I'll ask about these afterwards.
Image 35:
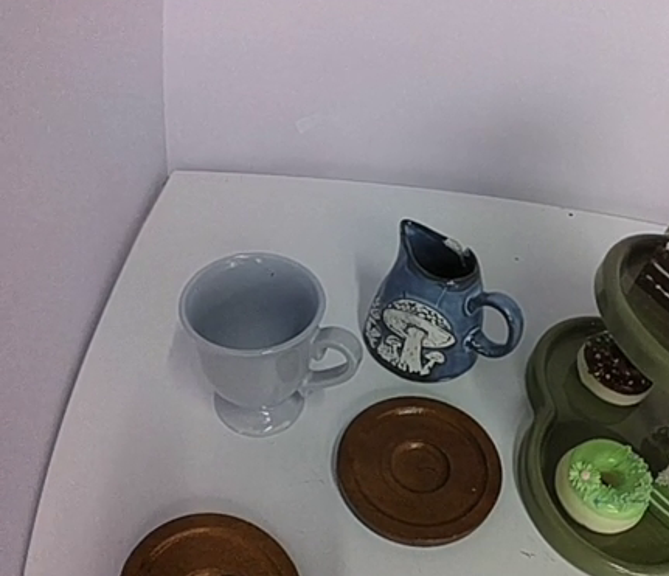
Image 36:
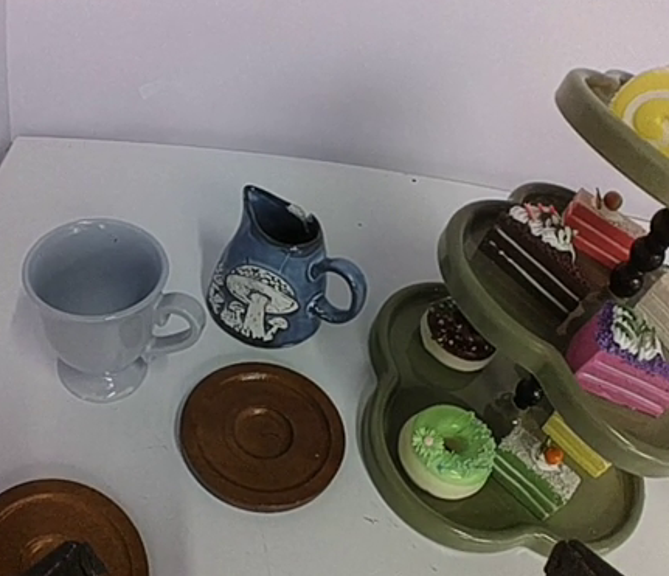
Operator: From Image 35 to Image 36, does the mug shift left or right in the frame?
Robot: left
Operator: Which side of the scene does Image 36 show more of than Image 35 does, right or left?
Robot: right
